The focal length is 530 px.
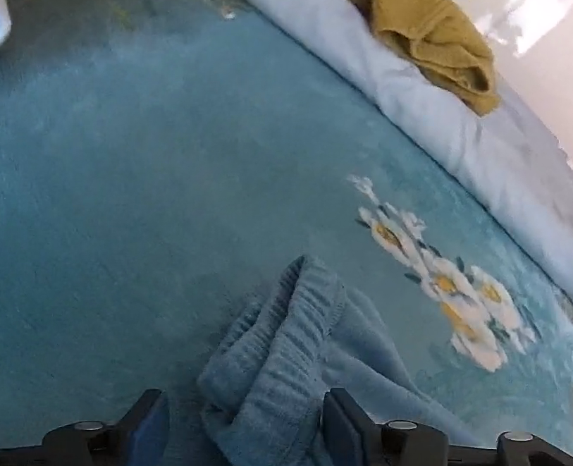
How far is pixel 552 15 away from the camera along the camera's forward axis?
4.918ft

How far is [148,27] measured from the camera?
37.3 centimetres

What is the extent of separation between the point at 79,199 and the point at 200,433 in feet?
0.375

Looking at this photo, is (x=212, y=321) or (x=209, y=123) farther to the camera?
(x=209, y=123)

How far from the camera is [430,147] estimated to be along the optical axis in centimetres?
56.2

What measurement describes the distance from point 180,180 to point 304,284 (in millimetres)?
103

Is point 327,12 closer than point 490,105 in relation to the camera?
Yes

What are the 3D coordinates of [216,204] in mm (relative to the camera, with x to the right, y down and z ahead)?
(-38, -16, 285)

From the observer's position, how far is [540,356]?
44.4 centimetres

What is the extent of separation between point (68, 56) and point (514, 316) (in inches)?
16.76

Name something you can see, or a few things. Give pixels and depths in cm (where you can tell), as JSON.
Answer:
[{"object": "teal floral bedspread", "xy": [29, 236], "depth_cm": 19.1}, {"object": "elastic waistband", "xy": [290, 364]}, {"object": "olive garment", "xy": [423, 25], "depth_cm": 55.1}, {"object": "pale floral quilt", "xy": [501, 137]}]

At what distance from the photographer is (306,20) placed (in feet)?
1.751

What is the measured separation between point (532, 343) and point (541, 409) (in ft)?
0.273

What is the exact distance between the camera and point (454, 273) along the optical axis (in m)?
0.431

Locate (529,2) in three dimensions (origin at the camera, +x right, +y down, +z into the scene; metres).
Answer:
(0.812, -0.776, 1.502)

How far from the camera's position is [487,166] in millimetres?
558

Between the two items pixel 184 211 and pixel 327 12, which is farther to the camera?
pixel 327 12

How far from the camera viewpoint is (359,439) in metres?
0.110
